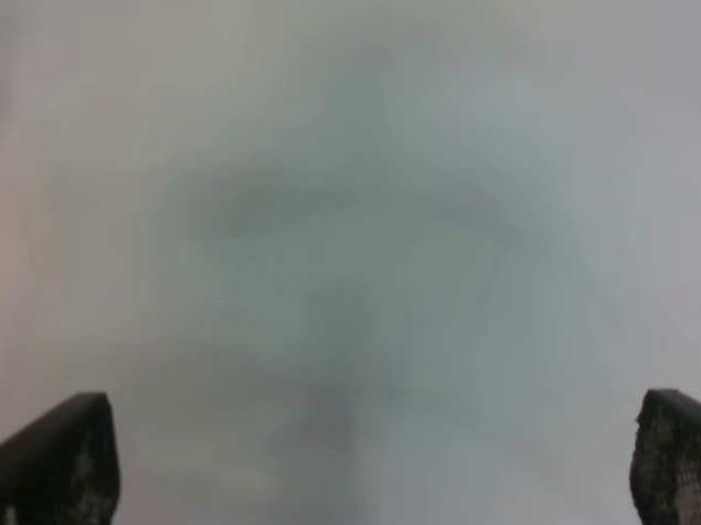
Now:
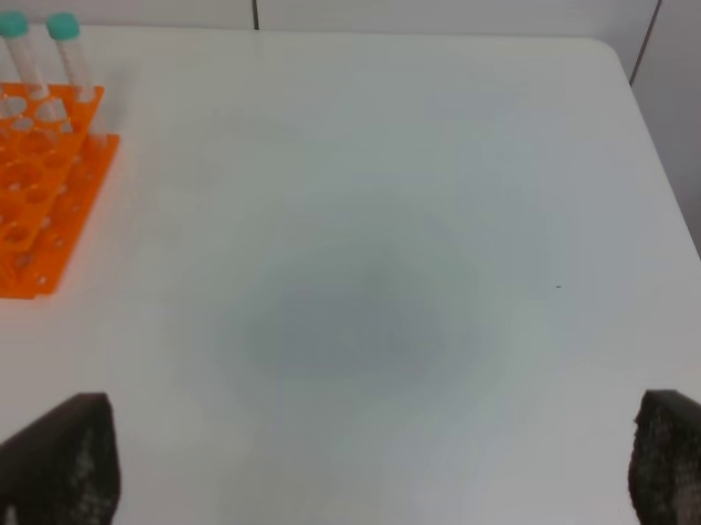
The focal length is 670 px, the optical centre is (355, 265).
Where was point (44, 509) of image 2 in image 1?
on the gripper
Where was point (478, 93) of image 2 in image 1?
[608, 88]
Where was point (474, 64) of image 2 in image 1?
[601, 23]
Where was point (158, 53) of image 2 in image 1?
out of view
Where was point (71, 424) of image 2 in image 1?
on the gripper
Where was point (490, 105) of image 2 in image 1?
[629, 117]
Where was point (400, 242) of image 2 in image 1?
[457, 446]
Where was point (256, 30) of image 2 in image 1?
out of view
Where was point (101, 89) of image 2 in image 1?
out of view
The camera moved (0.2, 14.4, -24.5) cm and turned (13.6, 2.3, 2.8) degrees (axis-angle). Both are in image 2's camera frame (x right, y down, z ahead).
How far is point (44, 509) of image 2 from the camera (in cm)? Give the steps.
In image 1: it moves with the camera, so can't triangulate
Estimated depth ≈ 10.1 cm
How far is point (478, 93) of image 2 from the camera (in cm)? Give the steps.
In image 1: (608, 88)
Lens distortion: small
With the camera's turn undone = (608, 88) rotated by (-13.6, -2.3, -2.8) degrees = (565, 241)
Parallax in y = 241 - 93 = 148 px
Pixels from centre = 241 - 265 = -24 px
Depth = (focal length × move down - pixels from centre × move ahead) / parallax = (670 × 14.4 - (-24) × (-24.5)) / 148 = (9648 - 588) / 148 = 9060 / 148 = 61.2 cm
